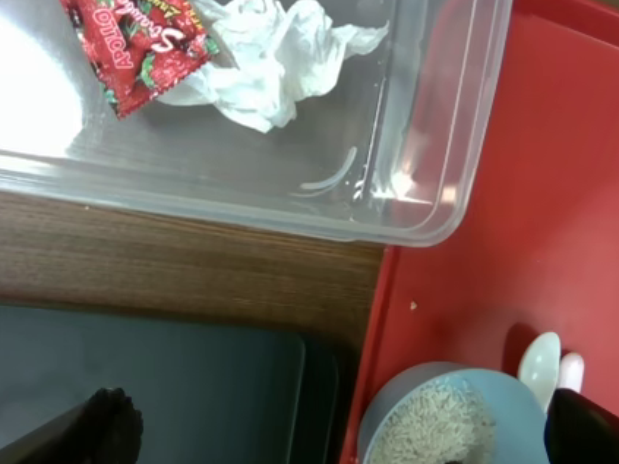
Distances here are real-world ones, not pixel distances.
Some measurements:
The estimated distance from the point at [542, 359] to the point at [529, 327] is 22 millimetres.
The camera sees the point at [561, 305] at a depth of 309 millimetres.
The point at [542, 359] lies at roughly 297 millimetres from the camera.
